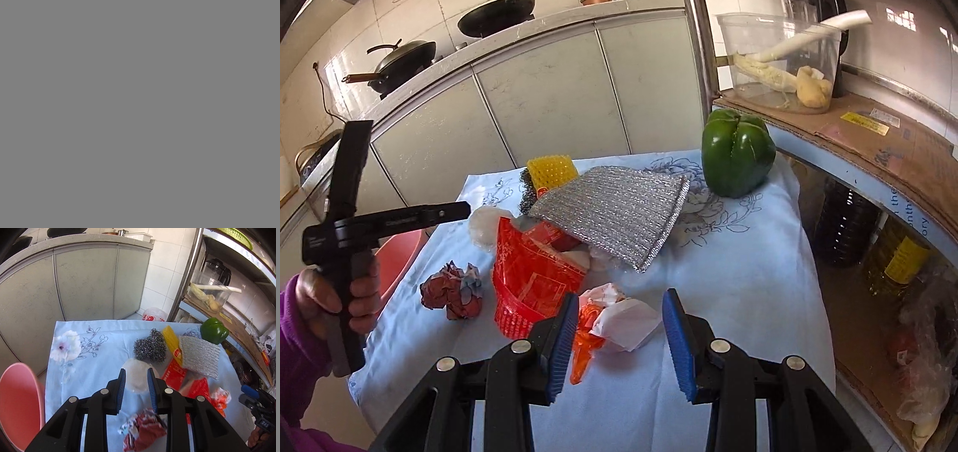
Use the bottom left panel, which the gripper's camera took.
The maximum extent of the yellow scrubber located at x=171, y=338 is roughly 7.0cm.
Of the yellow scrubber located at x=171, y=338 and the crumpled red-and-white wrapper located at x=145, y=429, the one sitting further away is the yellow scrubber.
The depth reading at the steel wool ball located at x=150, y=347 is 19.8cm.
